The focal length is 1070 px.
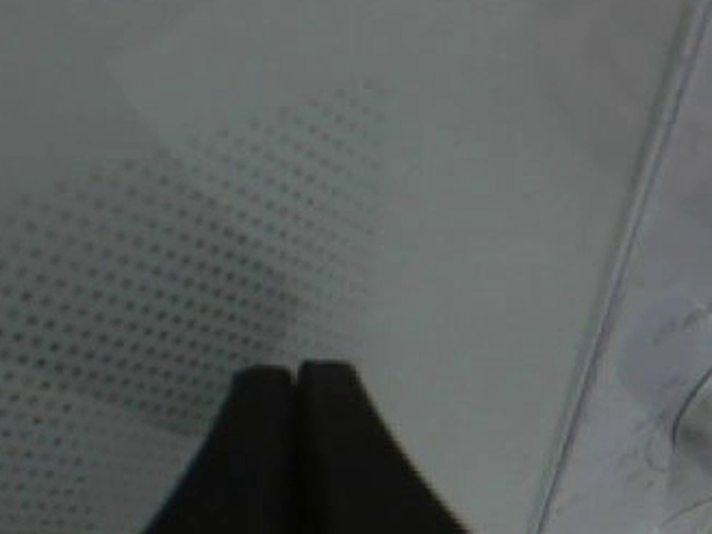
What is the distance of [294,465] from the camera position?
0.326ft

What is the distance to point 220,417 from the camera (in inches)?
4.11

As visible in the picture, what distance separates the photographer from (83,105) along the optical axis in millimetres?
102

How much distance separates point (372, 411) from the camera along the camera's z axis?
0.106m

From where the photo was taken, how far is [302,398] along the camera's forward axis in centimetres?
10.8

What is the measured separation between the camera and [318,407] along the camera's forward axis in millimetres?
106

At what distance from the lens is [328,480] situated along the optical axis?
92mm
